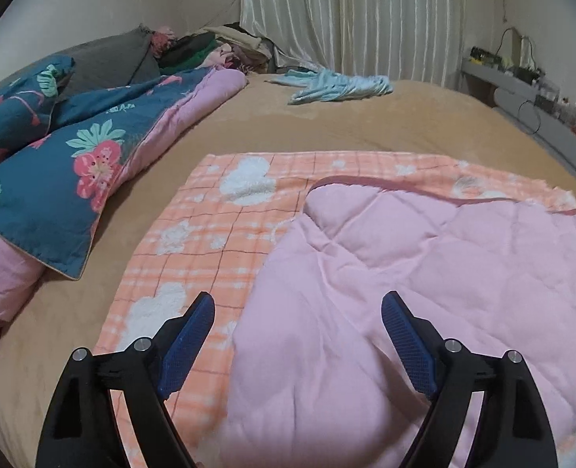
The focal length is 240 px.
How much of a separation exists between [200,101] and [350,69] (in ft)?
6.462

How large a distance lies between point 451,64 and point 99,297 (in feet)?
9.995

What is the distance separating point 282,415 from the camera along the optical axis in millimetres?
93

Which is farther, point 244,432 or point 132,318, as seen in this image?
point 132,318

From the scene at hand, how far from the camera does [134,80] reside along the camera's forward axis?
1110 millimetres

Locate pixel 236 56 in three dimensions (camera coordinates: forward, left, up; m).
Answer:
(1.471, 0.408, 1.352)

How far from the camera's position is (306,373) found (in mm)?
103

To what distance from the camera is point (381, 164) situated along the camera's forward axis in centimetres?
41.4

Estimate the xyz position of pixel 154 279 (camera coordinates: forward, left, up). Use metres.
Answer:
(0.284, 0.175, -0.059)

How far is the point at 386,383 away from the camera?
3.76 inches

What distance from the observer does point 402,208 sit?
0.205 meters

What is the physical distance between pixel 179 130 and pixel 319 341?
681mm

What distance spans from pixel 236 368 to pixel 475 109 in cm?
131.4

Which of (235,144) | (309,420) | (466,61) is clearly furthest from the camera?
(466,61)

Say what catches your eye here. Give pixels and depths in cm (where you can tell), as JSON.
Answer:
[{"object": "light blue garment", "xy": [337, 86], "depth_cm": 77.3}, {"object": "curtain", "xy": [356, 28], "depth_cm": 164.1}, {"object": "tan bed", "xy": [337, 127], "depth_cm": 56.8}, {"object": "blue floral duvet", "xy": [59, 167]}]

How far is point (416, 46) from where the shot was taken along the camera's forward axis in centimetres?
162.8

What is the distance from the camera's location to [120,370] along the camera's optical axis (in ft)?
0.186

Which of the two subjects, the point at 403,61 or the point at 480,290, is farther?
the point at 403,61
